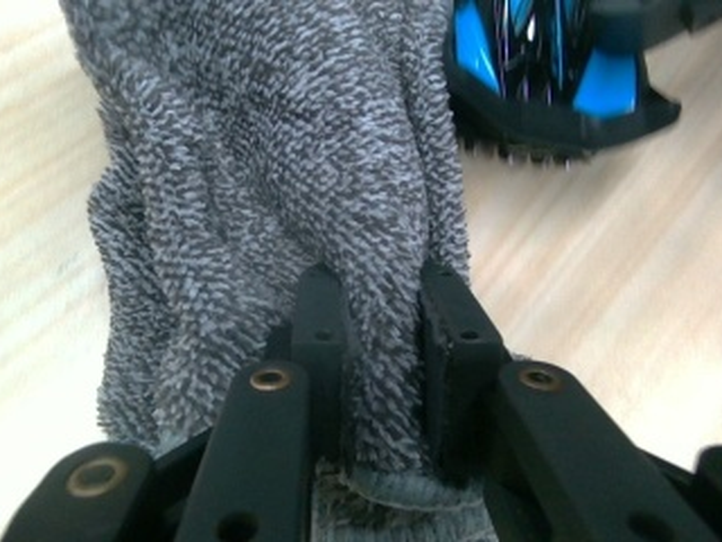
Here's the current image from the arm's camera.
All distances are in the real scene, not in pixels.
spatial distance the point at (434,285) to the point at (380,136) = 0.028 meters
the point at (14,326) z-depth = 0.116 meters
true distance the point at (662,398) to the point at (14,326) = 0.178 meters
